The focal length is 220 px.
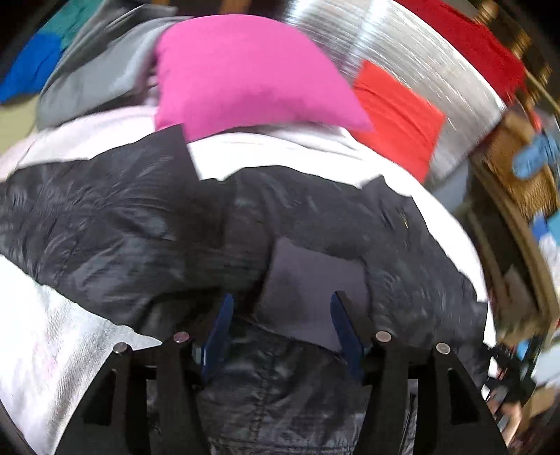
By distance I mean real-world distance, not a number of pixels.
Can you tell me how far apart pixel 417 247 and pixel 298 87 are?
1.021 feet

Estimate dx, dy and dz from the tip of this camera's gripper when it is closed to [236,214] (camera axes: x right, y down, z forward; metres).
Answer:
(-0.039, -0.056, 0.057)

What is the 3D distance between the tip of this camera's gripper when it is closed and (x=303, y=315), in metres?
0.045

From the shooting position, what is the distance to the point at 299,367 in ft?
0.456

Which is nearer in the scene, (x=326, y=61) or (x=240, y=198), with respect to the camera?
(x=240, y=198)

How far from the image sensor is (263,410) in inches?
4.37

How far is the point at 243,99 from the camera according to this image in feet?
0.825

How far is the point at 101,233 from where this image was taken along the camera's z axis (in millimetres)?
103

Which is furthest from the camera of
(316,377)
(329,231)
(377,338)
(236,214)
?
(329,231)

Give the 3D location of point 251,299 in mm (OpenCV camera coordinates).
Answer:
(-21, 45, 152)

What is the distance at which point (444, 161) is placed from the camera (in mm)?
715

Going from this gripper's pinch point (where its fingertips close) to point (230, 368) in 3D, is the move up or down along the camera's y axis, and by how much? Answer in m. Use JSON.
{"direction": "down", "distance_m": 0.052}

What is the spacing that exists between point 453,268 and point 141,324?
46.7 centimetres

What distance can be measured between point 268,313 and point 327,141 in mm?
377

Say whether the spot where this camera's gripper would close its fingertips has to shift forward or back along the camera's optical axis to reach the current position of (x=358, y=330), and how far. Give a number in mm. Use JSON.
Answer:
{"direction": "back", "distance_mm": 54}

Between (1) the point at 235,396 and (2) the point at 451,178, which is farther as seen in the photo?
(2) the point at 451,178

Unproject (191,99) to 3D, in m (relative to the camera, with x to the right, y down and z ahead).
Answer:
(-0.120, -0.189, 0.227)

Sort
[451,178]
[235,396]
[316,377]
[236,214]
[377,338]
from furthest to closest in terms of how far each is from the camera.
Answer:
[451,178] → [236,214] → [316,377] → [235,396] → [377,338]

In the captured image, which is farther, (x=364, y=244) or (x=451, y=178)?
(x=451, y=178)

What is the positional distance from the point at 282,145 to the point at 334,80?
0.528ft

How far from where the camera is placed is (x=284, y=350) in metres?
0.143

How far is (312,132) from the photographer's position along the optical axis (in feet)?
1.303

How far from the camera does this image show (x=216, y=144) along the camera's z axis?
0.906 feet

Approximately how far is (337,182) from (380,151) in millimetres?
407

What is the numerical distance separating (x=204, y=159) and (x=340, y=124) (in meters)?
0.252

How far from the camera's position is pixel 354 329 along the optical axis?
0.256ft

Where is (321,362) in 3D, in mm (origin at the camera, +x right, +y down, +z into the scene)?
(33, 99, 147)
